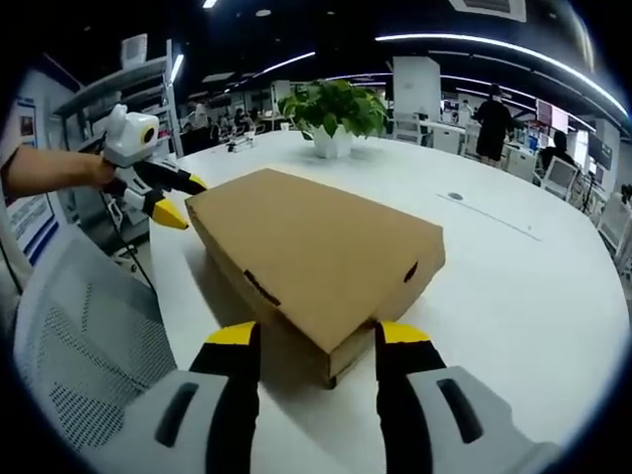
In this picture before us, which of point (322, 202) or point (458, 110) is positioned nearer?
point (322, 202)

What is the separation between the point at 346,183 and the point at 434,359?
19.12 inches

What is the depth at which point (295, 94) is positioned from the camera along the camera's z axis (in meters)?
0.62

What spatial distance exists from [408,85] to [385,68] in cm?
88.1

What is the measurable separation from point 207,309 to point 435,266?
0.25 metres

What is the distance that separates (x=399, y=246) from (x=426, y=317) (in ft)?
0.37

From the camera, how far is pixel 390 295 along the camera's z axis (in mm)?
114

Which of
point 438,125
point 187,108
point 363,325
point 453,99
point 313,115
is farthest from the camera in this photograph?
point 187,108

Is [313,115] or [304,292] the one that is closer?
[304,292]

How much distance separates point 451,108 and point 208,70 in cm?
658.0

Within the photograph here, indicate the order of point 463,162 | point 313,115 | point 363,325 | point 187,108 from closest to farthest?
point 363,325 < point 313,115 < point 463,162 < point 187,108

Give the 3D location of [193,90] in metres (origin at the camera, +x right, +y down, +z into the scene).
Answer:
(-3.756, -4.475, 4.517)

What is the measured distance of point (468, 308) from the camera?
19.2 centimetres

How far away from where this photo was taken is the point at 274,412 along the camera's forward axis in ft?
0.42

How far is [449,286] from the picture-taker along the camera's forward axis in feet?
0.74

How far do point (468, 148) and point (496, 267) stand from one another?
3.05 m

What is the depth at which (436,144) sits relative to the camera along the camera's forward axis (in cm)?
251.1

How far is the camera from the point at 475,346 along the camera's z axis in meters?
0.15

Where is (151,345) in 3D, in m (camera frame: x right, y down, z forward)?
(-0.210, 0.141, 0.183)

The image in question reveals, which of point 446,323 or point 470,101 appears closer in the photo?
point 446,323

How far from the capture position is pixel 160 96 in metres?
2.15

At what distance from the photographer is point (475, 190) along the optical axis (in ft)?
1.52

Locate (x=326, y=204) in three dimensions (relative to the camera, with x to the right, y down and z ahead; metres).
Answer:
(0.010, -0.030, 0.199)
